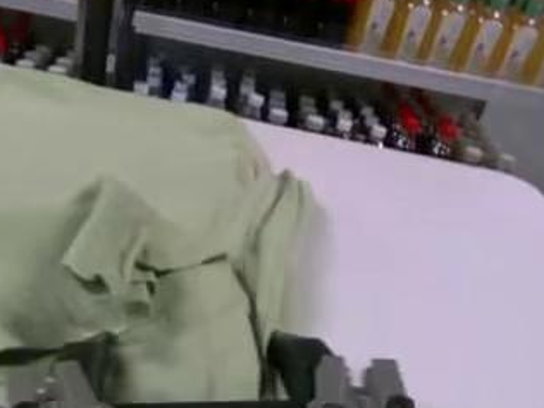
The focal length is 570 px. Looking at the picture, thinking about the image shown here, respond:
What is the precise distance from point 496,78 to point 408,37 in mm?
204

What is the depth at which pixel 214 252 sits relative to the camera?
30.1 cm

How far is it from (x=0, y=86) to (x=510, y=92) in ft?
3.496

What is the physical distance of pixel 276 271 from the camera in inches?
11.58

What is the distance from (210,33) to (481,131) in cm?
70.3

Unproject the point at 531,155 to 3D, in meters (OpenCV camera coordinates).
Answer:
(0.575, -0.106, 1.404)

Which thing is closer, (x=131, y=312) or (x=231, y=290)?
(x=131, y=312)

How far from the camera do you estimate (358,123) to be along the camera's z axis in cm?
132.3

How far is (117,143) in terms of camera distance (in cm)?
39.7

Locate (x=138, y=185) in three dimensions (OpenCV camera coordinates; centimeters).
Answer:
(-8.4, -1.2, 35.1)

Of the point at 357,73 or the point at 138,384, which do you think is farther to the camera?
the point at 357,73

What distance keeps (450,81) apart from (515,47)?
141mm

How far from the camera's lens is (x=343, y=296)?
0.314 meters

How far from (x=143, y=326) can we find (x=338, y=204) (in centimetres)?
20.3

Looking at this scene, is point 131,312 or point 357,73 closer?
point 131,312

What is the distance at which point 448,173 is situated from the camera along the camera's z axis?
20.23 inches

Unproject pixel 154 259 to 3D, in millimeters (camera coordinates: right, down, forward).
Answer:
(-60, 28, 281)

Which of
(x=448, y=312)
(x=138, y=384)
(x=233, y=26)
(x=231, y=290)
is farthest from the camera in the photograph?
(x=233, y=26)

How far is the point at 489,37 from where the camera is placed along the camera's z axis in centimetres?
121.3

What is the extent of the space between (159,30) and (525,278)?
914 mm

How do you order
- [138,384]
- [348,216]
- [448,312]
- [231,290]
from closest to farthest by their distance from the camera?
[138,384], [231,290], [448,312], [348,216]

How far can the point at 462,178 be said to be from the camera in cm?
50.9

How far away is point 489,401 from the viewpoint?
0.272m
